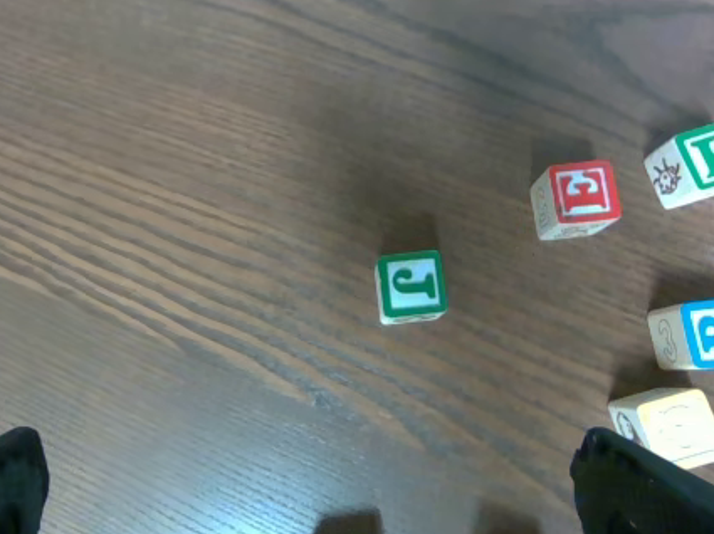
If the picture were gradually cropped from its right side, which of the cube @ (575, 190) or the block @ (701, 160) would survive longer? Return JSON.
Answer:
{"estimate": "the cube"}
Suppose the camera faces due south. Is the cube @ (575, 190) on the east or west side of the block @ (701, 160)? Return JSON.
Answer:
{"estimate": "east"}
